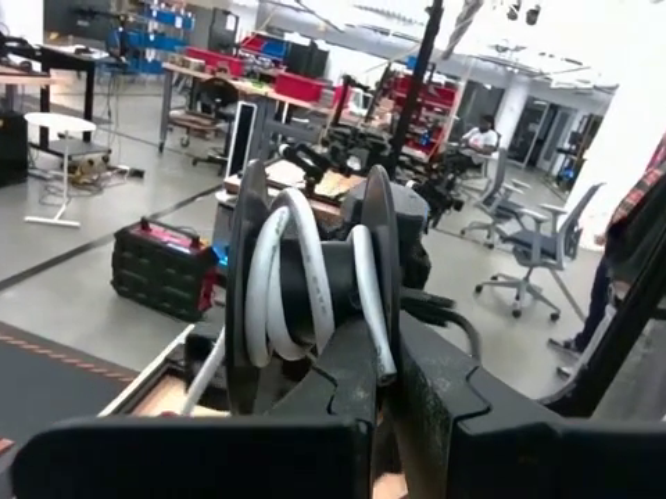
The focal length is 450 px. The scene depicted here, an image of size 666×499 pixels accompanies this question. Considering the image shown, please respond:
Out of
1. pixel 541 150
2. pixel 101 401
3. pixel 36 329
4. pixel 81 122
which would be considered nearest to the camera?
pixel 101 401

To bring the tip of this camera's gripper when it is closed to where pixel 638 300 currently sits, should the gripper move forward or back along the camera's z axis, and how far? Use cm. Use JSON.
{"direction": "forward", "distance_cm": 57.5}

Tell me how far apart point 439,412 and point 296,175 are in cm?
267.5

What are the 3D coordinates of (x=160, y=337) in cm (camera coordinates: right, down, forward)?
(-90.9, 46.5, 237.6)

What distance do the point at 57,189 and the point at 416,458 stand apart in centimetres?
456.7

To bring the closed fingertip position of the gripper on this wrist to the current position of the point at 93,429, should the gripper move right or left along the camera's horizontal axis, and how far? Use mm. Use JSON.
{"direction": "left", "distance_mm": 31}

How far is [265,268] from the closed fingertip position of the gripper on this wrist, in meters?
0.032

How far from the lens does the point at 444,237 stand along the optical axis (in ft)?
16.822

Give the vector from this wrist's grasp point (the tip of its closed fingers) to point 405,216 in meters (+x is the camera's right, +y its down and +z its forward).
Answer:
(0.040, -0.043, 0.213)

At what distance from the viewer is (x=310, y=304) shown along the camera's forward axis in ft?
0.358

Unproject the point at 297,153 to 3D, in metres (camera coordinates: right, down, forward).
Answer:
(-0.187, -0.515, 2.408)

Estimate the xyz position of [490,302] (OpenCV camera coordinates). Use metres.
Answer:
(1.351, 0.457, 3.809)

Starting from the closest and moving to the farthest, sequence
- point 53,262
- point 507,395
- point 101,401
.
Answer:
point 507,395 < point 101,401 < point 53,262

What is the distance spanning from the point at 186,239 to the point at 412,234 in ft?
7.861

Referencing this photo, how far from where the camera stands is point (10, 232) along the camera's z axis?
3.050m

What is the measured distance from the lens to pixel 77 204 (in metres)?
3.724

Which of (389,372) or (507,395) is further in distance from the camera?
(389,372)

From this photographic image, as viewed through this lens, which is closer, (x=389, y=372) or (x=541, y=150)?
(x=389, y=372)

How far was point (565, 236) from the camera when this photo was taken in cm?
349.1

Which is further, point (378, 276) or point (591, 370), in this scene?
point (591, 370)

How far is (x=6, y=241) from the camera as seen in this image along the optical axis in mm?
2921

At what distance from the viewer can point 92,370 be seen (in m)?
2.034

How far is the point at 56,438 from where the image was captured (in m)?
0.036

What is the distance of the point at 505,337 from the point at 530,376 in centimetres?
43.5

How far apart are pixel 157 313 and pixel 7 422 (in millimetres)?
960

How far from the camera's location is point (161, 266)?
2468mm

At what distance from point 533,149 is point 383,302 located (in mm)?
5648
